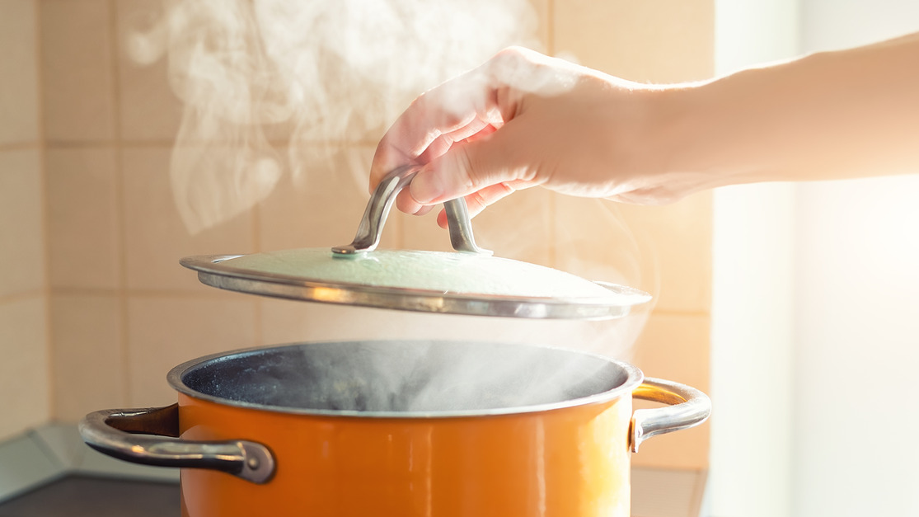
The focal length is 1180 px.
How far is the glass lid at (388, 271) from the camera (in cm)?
65.0
